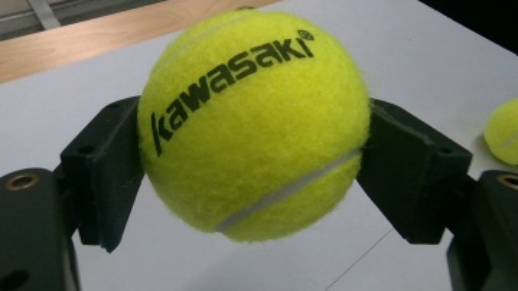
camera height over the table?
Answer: Approximately 0.212 meters
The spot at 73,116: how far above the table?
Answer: Approximately 0.000 meters
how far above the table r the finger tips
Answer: Approximately 0.131 meters
